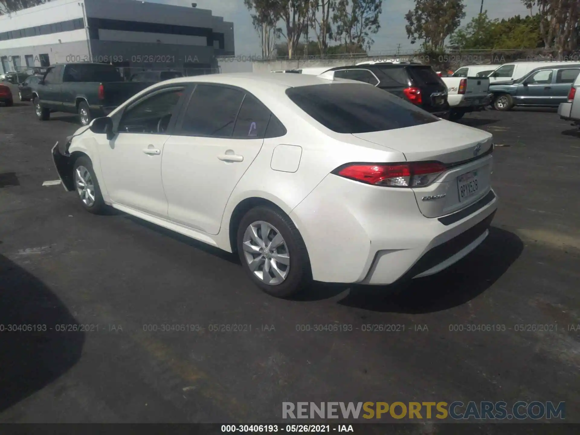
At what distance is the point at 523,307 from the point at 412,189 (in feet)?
4.57

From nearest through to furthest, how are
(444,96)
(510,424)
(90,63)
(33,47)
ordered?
(510,424), (444,96), (90,63), (33,47)

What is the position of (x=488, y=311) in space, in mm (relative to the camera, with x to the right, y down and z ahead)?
(1459, 691, 3379)

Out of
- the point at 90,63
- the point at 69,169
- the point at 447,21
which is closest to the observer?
the point at 69,169

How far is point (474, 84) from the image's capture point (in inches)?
565

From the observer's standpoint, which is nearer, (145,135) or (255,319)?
(255,319)

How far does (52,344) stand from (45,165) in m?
6.65

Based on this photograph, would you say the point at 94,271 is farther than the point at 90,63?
No

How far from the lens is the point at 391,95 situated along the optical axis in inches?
169

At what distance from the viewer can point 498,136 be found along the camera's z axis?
1151cm

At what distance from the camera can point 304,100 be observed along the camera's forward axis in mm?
3508

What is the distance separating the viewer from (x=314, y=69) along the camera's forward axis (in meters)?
15.1

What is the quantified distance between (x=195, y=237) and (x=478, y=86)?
43.2 feet

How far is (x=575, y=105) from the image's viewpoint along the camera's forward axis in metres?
10.7

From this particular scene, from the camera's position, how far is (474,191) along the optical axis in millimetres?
3406

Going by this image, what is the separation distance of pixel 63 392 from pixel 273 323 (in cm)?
136

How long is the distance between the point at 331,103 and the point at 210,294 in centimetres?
179

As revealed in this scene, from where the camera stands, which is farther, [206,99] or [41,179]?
[41,179]

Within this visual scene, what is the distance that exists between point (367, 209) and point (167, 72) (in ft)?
57.7

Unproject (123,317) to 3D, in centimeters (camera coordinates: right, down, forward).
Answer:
(-122, 73, 337)

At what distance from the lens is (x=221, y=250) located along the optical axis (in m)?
4.52

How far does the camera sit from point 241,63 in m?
49.7

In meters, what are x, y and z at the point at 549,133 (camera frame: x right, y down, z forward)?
(6.64, -2.14, 11.77)
